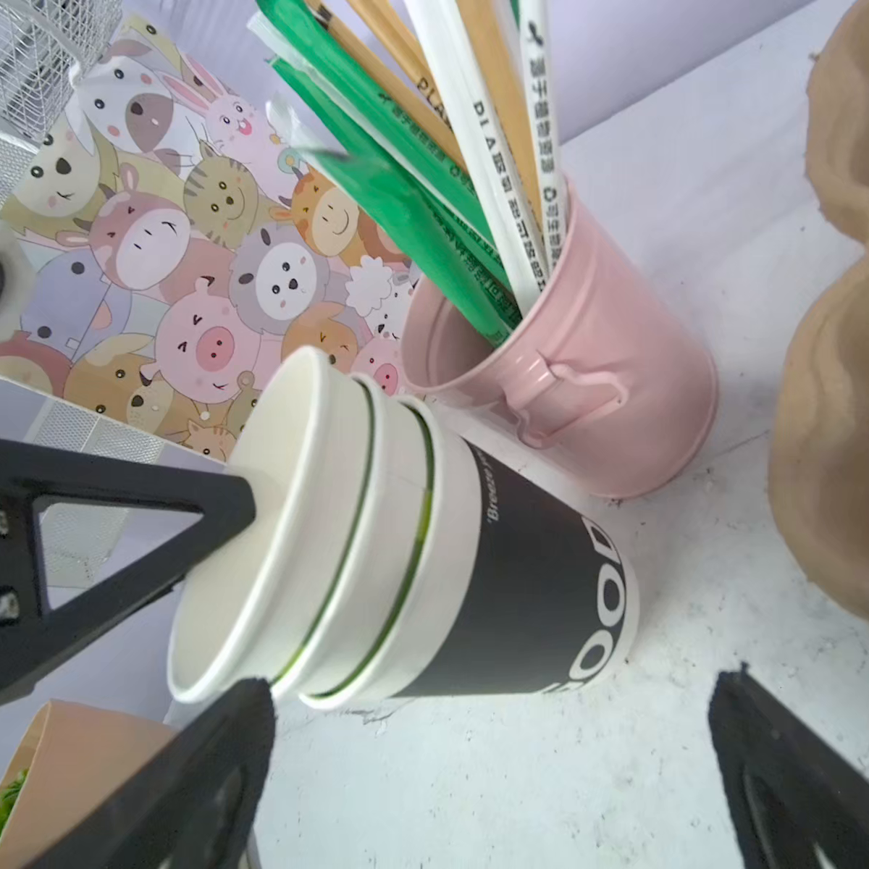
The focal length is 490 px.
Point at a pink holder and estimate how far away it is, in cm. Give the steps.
Location: (598, 384)
Edges: (494, 423), (651, 291)
Size in pixels = √((651 − 494)² + (423 − 291)²) = 205 px
Physical size ≈ 7.9 cm
Depth = focal length × physical size / size in pixels = 490 × 7.9 / 205 = 18.9 cm
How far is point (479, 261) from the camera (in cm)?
22.4
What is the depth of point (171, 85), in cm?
28.3
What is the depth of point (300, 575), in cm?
11.0
